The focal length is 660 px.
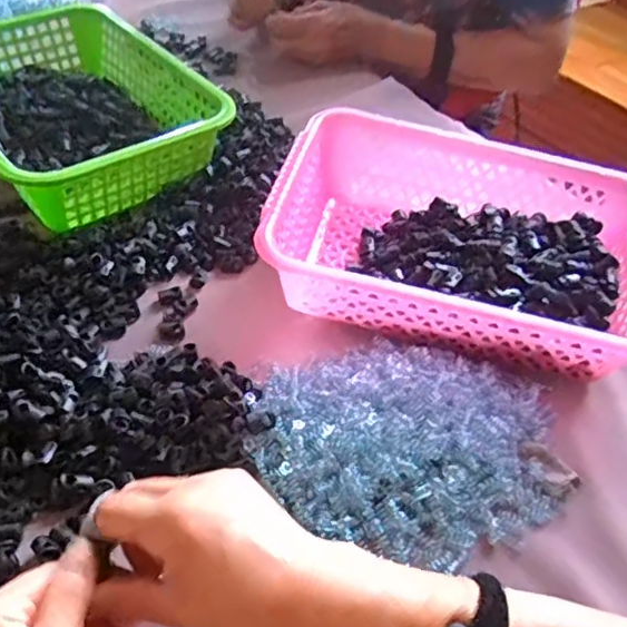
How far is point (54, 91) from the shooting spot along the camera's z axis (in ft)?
2.29

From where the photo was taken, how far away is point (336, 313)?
524 millimetres

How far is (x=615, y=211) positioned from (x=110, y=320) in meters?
0.45

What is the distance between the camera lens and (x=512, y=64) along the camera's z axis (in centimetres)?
96.8

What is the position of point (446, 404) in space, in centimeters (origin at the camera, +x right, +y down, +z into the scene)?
(9.3, 6.4, 46.2)

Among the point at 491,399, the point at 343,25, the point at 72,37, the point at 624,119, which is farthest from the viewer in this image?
the point at 624,119

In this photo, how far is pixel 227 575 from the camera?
11.92 inches

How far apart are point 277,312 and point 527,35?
616mm

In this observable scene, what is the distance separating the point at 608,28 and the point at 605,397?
1688 millimetres

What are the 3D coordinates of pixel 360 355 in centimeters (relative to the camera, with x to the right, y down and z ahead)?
(3.6, 3.3, 51.1)

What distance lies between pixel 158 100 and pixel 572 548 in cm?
59.3

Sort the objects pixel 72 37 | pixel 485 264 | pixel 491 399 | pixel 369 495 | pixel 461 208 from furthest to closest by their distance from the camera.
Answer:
pixel 72 37, pixel 461 208, pixel 485 264, pixel 491 399, pixel 369 495

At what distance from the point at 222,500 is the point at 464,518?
0.18 meters

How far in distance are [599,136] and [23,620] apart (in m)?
1.38

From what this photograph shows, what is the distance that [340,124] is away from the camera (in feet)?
1.97

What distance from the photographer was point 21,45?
74.9cm

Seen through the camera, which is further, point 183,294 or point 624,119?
point 624,119

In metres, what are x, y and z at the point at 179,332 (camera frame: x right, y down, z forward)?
(-0.106, 0.016, 0.525)

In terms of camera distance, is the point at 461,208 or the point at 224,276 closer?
the point at 224,276

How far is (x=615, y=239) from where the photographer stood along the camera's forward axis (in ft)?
1.95

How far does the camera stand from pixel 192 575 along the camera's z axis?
11.94 inches

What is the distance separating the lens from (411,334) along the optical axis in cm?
51.9

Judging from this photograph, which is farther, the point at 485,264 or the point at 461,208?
the point at 461,208
